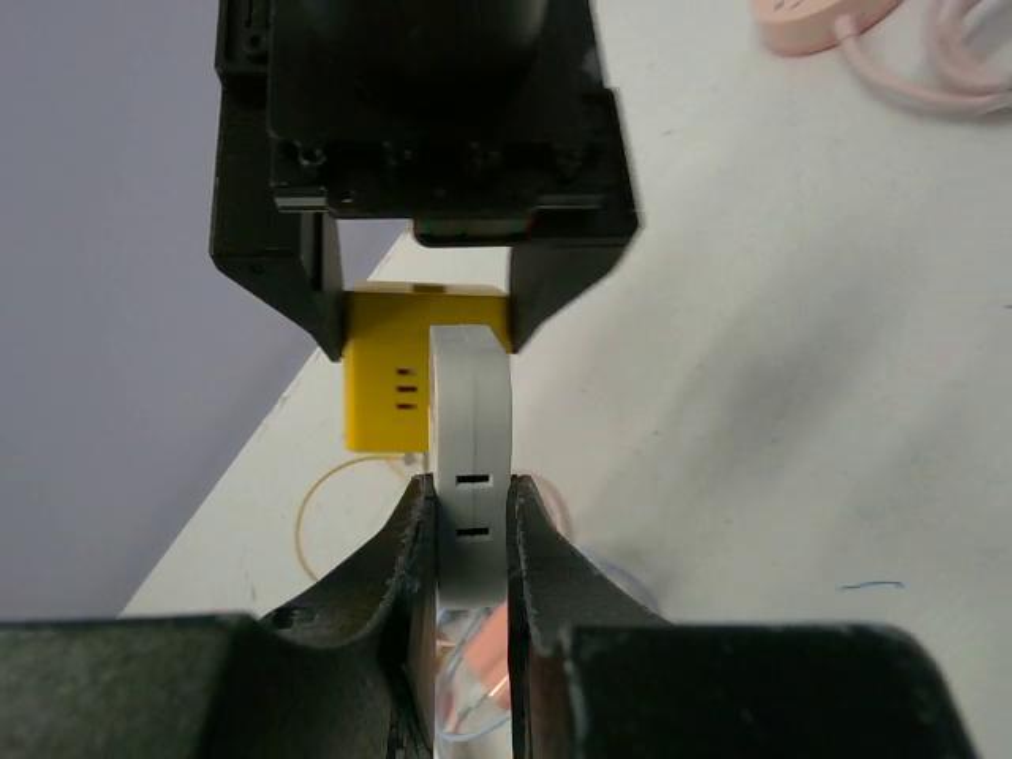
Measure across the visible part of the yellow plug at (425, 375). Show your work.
True size ≈ 6.3 cm
Edges: (422, 451), (429, 285)
Size in the image = √((429 - 422)² + (451 - 285)²) = 166 px
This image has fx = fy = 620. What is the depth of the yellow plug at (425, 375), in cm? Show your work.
Distance = focal length × true size / size in the image = 620 × 6.3 / 166 = 23.5 cm
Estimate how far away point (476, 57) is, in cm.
13.3
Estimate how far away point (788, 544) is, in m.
0.280
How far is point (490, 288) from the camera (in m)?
0.230
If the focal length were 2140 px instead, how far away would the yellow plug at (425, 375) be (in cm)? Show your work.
Distance = focal length × true size / size in the image = 2140 × 6.3 / 166 = 81.2 cm
